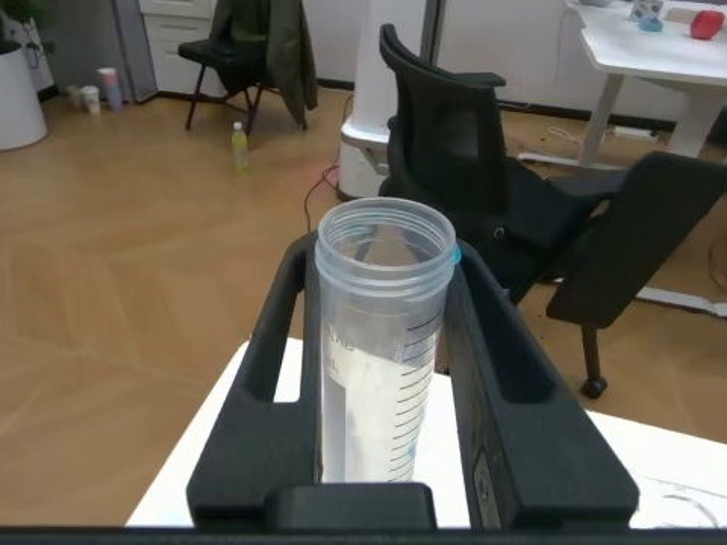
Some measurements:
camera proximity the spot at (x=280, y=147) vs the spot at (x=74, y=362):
the spot at (x=74, y=362)
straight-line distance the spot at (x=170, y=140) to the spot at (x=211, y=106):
0.46 m
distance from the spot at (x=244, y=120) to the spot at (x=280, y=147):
0.42 m
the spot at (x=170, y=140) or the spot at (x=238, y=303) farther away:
the spot at (x=170, y=140)
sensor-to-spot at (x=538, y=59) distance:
2.84 m
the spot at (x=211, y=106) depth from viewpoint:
2.73 m
